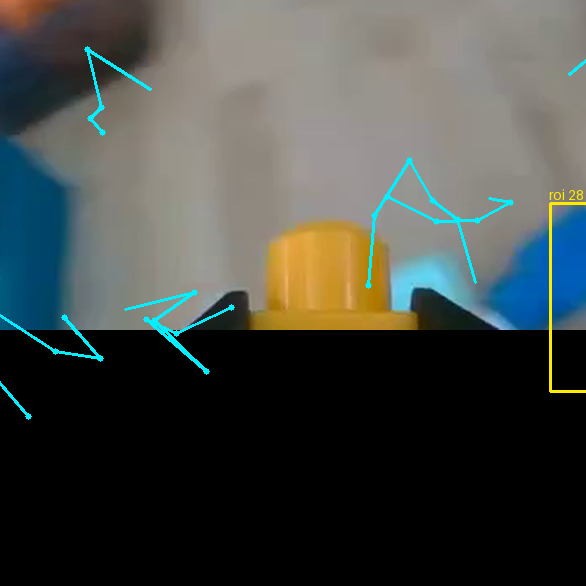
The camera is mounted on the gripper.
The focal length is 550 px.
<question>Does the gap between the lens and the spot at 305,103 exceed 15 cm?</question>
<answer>Yes.</answer>
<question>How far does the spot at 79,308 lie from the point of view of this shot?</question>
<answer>It's 35.0 cm away.</answer>
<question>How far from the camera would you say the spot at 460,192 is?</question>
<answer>Somewhere near 28.8 cm.</answer>
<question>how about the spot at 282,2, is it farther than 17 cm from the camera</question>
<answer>Yes.</answer>
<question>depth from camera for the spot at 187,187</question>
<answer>I'd estimate 35.6 cm.</answer>
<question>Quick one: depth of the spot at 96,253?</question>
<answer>That's 36.3 cm.</answer>
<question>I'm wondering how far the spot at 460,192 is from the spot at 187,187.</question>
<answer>17.1 cm or so.</answer>
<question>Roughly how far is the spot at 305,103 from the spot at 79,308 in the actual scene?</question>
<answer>About 20.0 cm apart.</answer>
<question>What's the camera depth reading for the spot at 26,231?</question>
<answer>33.6 cm or so.</answer>
